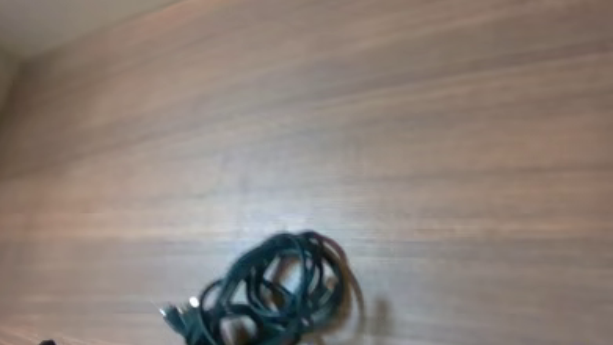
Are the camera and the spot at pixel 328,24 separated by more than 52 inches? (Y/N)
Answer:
N
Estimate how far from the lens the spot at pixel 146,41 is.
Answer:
I'd say 30.7 inches.
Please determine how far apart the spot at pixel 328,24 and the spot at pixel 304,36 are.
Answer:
They're about 1.2 inches apart.
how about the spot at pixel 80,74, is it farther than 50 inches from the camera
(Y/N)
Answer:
N
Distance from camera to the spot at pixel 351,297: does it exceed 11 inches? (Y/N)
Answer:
Y
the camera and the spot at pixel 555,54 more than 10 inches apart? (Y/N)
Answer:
Y
